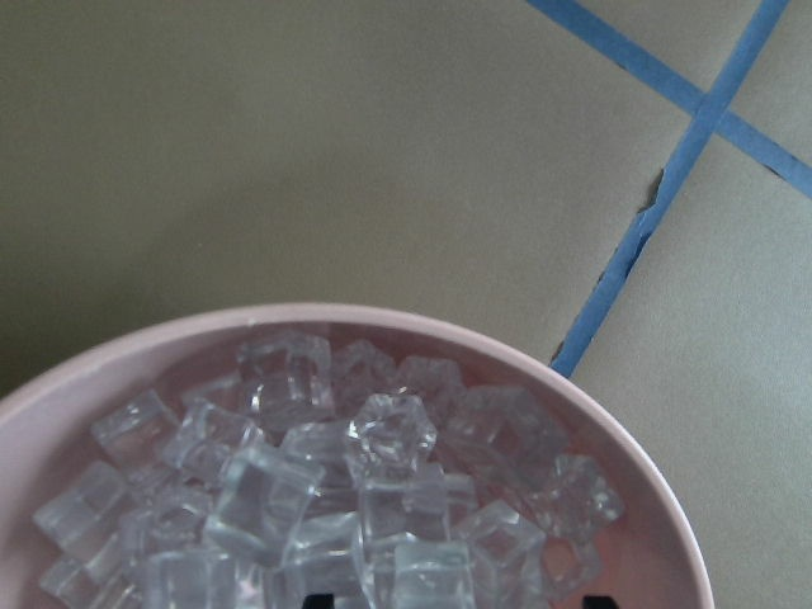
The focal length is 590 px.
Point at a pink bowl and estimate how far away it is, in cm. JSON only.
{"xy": [650, 551], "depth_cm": 15.4}
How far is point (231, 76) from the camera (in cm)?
20.5
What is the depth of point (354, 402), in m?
0.175
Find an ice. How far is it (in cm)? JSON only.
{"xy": [269, 489], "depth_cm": 15.3}
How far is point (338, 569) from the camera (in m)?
0.161
